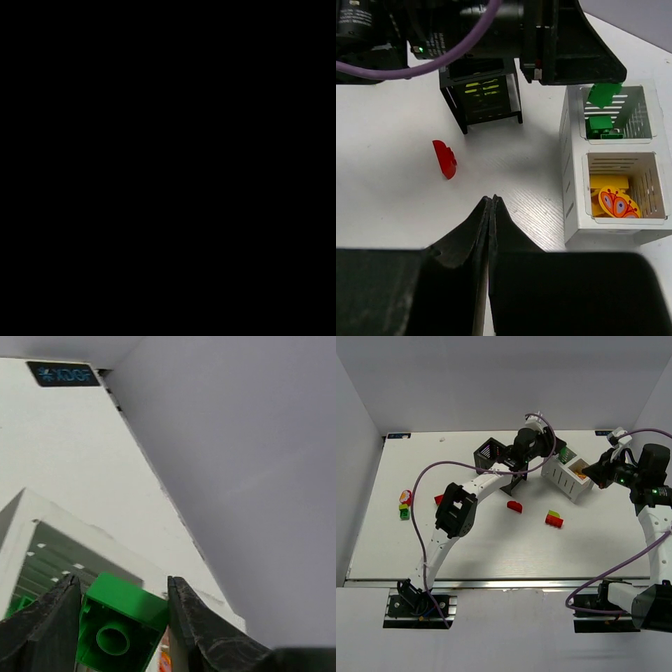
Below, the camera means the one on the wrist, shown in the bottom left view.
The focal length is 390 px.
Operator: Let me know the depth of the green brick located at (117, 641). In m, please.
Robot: 0.148 metres
